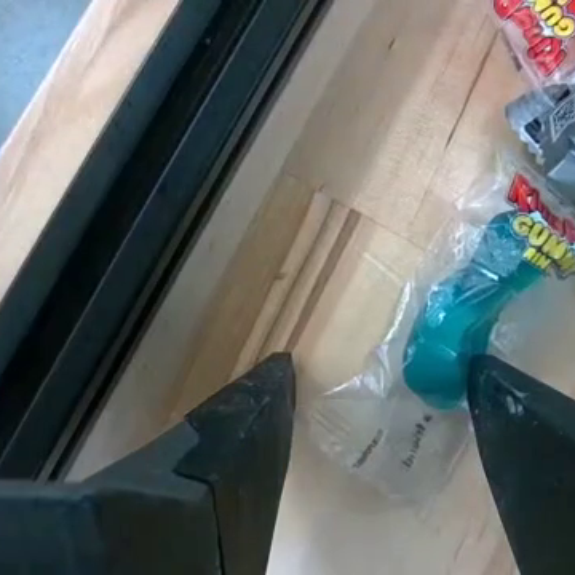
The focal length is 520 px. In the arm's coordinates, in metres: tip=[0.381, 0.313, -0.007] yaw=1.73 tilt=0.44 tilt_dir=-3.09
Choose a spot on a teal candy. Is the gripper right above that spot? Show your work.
Teal candy: at (467, 301)
Spot straight below the gripper: (388, 382)
Gap right in the image ≈ 0.015 m
Gap up in the image ≈ 0.017 m
Image right, in the arm's axes = (cos(yaw), sin(yaw)) = (cos(1.73), sin(1.73)) = (-0.159, 0.987)
Image up, in the arm's axes = (-sin(yaw), cos(yaw)) = (-0.987, -0.159)
Move = gap right · image right + gap up · image up = 0.015 · (-0.159, 0.987) + 0.017 · (-0.987, -0.159) = (-0.019, 0.012) m
Target = tip + move = (0.381, 0.313) + (-0.019, 0.012) = (0.362, 0.325) m
Length of the move = √((-0.019)² + 0.012²) = 0.022 m
Lined up (within 0.02 m)? 0.022 ≥ 0.02, so no
